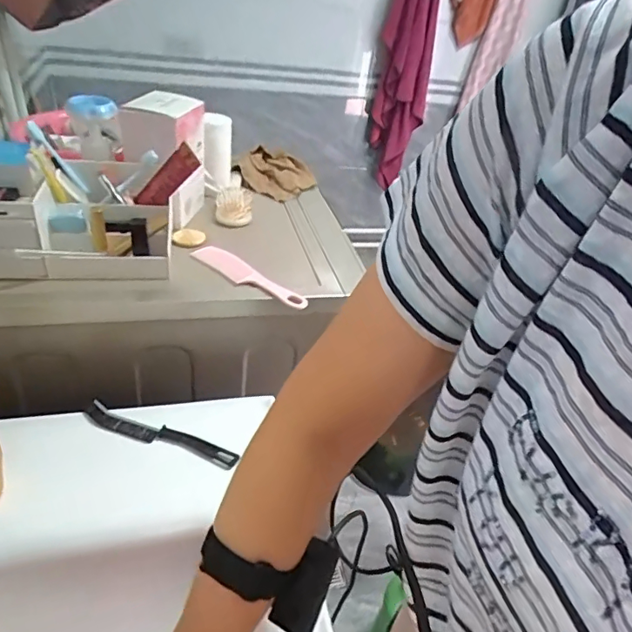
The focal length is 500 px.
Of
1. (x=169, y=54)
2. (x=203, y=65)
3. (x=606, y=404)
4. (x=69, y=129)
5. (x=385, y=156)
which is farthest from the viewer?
(x=385, y=156)

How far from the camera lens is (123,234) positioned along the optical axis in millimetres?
695

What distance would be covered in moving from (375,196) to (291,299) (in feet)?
5.23

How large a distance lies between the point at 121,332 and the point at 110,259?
9.9 centimetres

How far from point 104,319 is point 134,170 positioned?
23.1 centimetres

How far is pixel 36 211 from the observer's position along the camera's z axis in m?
0.61

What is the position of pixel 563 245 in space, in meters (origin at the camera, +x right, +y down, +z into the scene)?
(0.104, -0.030, 0.209)

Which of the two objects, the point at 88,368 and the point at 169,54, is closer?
the point at 88,368

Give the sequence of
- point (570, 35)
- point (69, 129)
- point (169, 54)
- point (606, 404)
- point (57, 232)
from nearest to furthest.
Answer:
point (606, 404) < point (570, 35) < point (57, 232) < point (69, 129) < point (169, 54)

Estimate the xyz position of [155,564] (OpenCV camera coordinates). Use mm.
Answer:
(-177, 274, 548)

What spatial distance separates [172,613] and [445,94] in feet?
6.56

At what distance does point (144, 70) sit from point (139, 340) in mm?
1125

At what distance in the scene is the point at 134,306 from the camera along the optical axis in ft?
2.15

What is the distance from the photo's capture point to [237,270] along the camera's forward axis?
2.394 ft

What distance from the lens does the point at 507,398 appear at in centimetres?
24.0

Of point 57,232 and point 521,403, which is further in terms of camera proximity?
point 57,232

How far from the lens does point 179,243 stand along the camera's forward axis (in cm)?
76.9

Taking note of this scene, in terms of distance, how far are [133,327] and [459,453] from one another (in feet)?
1.66

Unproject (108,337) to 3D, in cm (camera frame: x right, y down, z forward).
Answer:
(-28.0, 2.9, 67.1)

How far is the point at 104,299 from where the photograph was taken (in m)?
0.65

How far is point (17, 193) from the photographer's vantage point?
648 mm

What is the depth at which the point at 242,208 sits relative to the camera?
0.86m

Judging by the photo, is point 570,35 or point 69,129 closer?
point 570,35
